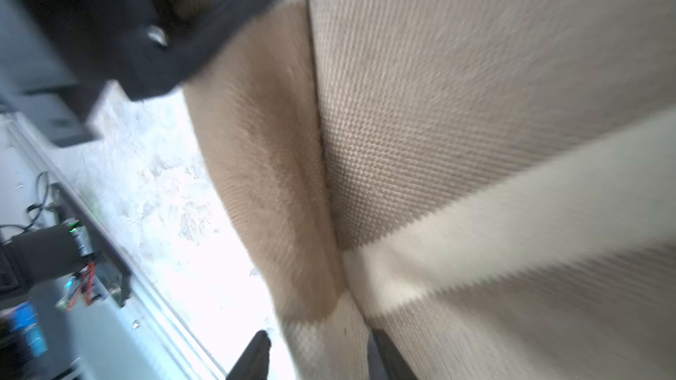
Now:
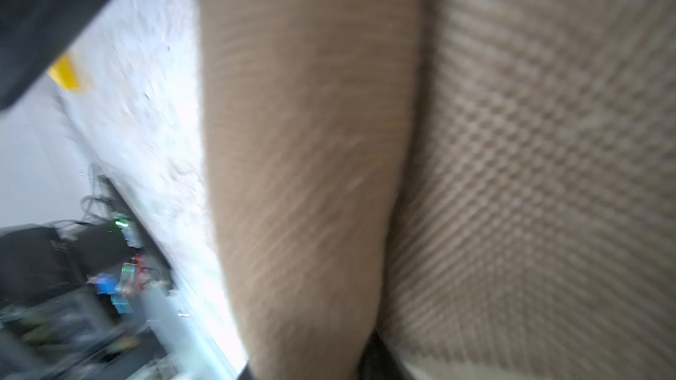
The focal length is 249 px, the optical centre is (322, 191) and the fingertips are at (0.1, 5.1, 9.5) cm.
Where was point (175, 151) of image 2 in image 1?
[164, 148]
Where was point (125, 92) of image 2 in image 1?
[115, 99]
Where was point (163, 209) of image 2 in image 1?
[135, 209]
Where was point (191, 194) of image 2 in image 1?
[175, 186]
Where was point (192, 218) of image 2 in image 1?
[171, 211]
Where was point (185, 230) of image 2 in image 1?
[159, 225]
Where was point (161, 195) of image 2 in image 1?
[136, 193]
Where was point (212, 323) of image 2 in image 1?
[172, 329]
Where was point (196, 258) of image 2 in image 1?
[167, 254]
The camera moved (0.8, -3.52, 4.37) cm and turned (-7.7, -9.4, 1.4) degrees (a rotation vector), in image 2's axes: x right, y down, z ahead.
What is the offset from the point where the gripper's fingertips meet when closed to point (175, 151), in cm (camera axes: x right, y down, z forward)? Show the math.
Same point in image 1: (164, 148)
Lens distortion: small
With the camera's turn undone = (164, 148) rotated by (7.7, 9.4, -1.4) degrees = (211, 121)
Shift in x = 211 - 175 = 36 px
Pixels from centre = 211 - 322 = -111 px
Depth = (focal length * move right - pixels from centre * move ahead) / shift = (249 * 0.8 - (-111) * 4.37) / 36 = (199.2 - (-485.07)) / 36 = 684.27 / 36 = 19.0 cm
Right of the camera ~ -11.2 cm
Down from the camera ~ -2.8 cm
From the fingertips = (right, down, depth) - fingertips = (-11.2, -2.8, 19.0) - (0.1, 5.1, 9.5) = (-11.3, -7.9, 9.5) cm
Would closing now pinch that exact spot? no
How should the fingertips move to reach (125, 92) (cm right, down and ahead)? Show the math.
Same point in image 1: (115, 99)
Lens distortion: small
With the camera's turn undone = (115, 99) rotated by (7.7, 9.4, -1.4) degrees = (165, 76)
Shift in x = 165 - 125 = 40 px
Pixels from centre = 165 - 322 = -157 px
Depth = (focal length * move right - pixels from centre * move ahead) / shift = (249 * 0.8 - (-157) * 4.37) / 40 = (199.2 - (-686.09)) / 40 = 885.29 / 40 = 22.1 cm
Right of the camera ~ -17.5 cm
Down from the camera ~ -8.2 cm
From the fingertips = (right, down, depth) - fingertips = (-17.5, -8.2, 22.1) - (0.1, 5.1, 9.5) = (-17.6, -13.3, 12.6) cm
Would closing now pinch that exact spot? no
